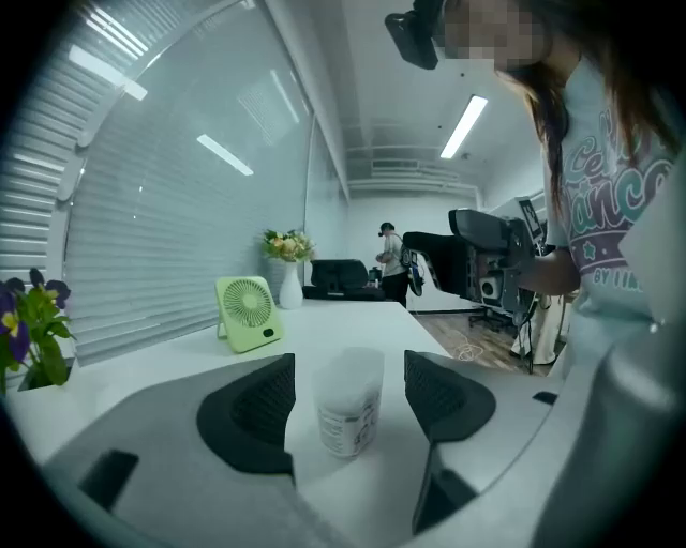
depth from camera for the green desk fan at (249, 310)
1.0 feet.

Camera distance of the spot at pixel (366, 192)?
10.9 feet.

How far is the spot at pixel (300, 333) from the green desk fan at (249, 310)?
0.5 feet.

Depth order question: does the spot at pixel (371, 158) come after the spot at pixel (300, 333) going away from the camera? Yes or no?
Yes.

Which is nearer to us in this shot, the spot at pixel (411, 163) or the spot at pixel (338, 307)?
The spot at pixel (338, 307).

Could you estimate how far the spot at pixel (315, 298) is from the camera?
3.1 feet.

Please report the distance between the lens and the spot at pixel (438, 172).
8.7 feet.

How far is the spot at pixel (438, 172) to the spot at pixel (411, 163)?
2.2 feet.

